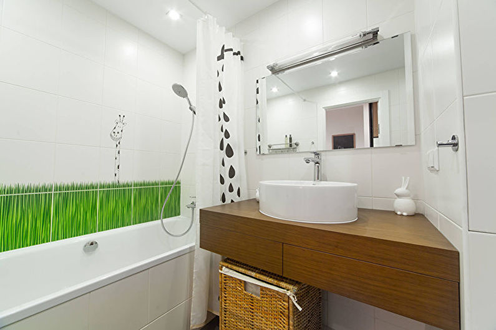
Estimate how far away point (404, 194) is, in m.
1.043
